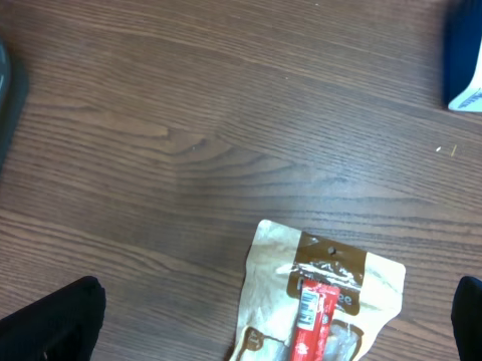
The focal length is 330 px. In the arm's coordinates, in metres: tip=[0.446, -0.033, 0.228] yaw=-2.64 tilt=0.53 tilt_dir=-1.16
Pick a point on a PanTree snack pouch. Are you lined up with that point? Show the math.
PanTree snack pouch: pixel (295, 257)
Spot straight below the gripper: (259, 231)
Error right in the image ≈ 0.037 m
Error up in the image ≈ -0.025 m
Image right, in the arm's axes = (cos(yaw), sin(yaw)) = (cos(-2.64), sin(-2.64)) = (-0.877, -0.481)
Image up, in the arm's axes = (-sin(yaw), cos(yaw)) = (0.481, -0.877)
Move = error right * image right + error up * image up = 0.037 * (-0.877, -0.481) + (-0.025) * (0.481, -0.877) = (-0.044, 0.004) m
New position = tip + move = (0.446, -0.033) + (-0.044, 0.004) = (0.402, -0.029) m
Length of the move = sqrt((-0.044)^2 + 0.004^2) = 0.044 m
Lined up (within 0.02 m)? 0.044 >= 0.02, so no
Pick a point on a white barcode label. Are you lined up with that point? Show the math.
White barcode label: pixel (308, 304)
Spot straight below the gripper: (259, 231)
Error right in the image ≈ 0.047 m
Error up in the image ≈ -0.066 m
Image right, in the arm's axes = (cos(yaw), sin(yaw)) = (cos(-2.64), sin(-2.64)) = (-0.877, -0.481)
Image up, in the arm's axes = (-sin(yaw), cos(yaw)) = (0.481, -0.877)
Move = error right * image right + error up * image up = 0.047 * (-0.877, -0.481) + (-0.066) * (0.481, -0.877) = (-0.073, 0.035) m
New position = tip + move = (0.446, -0.033) + (-0.073, 0.035) = (0.373, 0.002) m
Length of the move = sqrt((-0.073)^2 + 0.035^2) = 0.081 m
Lined up (within 0.02 m)? 0.081 >= 0.02, so no
